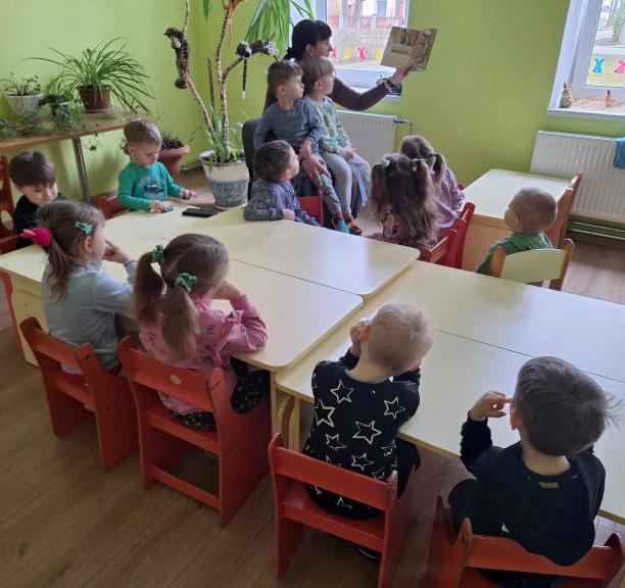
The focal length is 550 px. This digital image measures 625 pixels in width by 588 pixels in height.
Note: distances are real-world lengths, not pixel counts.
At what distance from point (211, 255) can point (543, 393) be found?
2.96 feet

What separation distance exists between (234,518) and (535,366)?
110 cm

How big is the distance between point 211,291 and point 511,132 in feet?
10.1

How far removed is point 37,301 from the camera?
219 centimetres

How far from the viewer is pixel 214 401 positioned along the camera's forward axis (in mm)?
1479

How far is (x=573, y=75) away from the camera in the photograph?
378cm

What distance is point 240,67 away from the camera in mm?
4949

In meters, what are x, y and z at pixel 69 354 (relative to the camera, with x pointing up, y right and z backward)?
(-0.18, -0.73, -1.65)

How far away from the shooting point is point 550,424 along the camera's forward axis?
1.04m

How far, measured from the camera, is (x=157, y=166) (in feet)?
9.36

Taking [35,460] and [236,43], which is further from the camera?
[236,43]

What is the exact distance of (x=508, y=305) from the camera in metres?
1.85

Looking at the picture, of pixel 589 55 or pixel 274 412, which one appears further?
pixel 589 55

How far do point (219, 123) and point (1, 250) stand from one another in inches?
54.8

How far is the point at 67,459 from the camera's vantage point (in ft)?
6.39

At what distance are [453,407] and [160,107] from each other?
4.27 meters

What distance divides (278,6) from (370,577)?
3586 millimetres

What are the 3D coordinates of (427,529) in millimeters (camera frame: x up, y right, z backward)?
(-732, 357, -1695)

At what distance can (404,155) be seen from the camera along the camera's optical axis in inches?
96.6

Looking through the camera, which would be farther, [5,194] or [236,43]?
[236,43]

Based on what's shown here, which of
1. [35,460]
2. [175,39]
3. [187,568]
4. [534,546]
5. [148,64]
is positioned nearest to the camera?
[534,546]

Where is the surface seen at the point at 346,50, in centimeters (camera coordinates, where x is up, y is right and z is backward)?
(205, 29, -459)

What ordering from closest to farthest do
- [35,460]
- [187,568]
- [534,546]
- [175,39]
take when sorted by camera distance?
[534,546]
[187,568]
[35,460]
[175,39]
